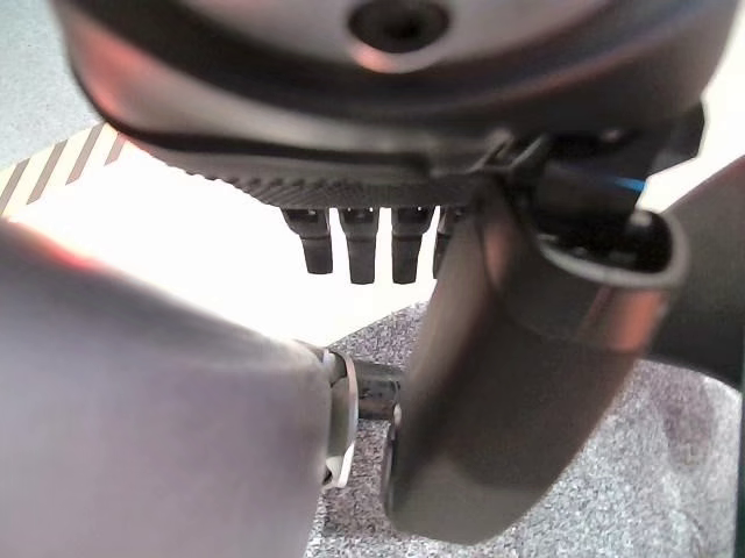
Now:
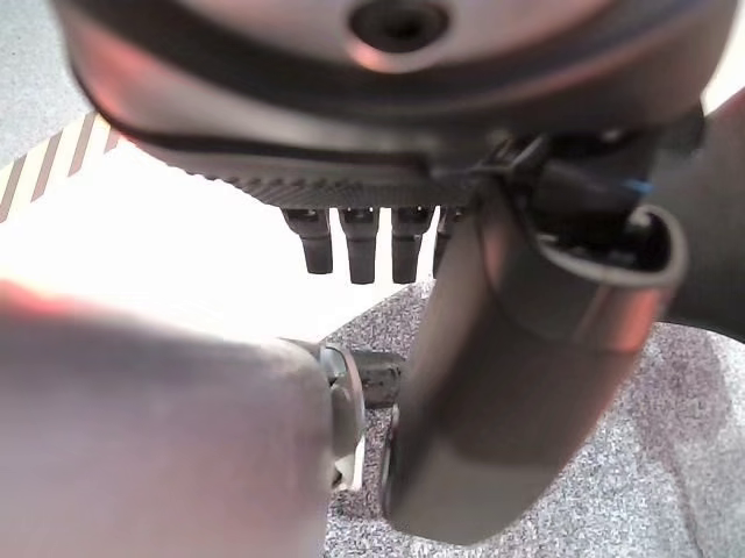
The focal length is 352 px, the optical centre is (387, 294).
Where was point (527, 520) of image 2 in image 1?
[511, 548]
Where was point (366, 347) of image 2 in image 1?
[368, 357]
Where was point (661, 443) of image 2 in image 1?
[652, 486]
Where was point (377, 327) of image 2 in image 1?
[382, 339]
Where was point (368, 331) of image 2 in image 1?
[372, 343]
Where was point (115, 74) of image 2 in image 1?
on the gripper
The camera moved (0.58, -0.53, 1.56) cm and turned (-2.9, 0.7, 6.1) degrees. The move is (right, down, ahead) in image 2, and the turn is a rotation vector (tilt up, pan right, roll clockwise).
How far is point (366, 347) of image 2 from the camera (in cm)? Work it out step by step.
Match in image 1: (368, 357)
Lens distortion: small
With the camera's turn undone = (368, 357) rotated by (2.9, -0.7, -6.1) degrees = (370, 341)
Shift in y = 341 - 347 = -6 px, too small to triangulate
Estimated depth ≈ 48.8 cm
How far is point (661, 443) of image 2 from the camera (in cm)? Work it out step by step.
Match in image 1: (652, 486)
Lens distortion: small
With the camera's turn undone = (652, 486) rotated by (2.9, -0.7, -6.1) degrees = (656, 434)
Shift in y = 434 - 443 = -9 px, too small to triangulate
Estimated depth ≈ 46.3 cm
